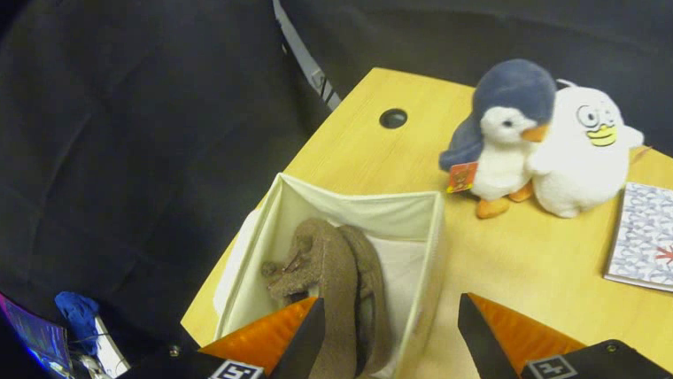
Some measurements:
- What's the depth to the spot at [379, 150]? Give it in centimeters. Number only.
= 55.3
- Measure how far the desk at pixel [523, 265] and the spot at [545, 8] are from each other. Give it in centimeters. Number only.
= 52.9
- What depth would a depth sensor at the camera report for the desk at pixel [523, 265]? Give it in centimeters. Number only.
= 33.7
